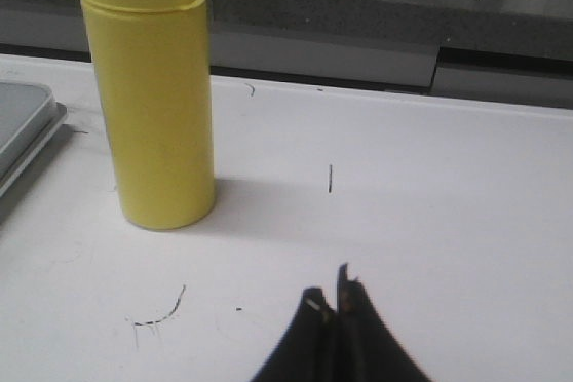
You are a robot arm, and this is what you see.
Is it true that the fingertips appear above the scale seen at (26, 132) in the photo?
no
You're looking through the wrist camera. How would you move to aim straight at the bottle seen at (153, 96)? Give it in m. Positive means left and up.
[+0.096, +0.021]
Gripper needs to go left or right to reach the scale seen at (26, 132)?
left
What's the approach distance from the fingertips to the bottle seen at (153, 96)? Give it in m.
0.173
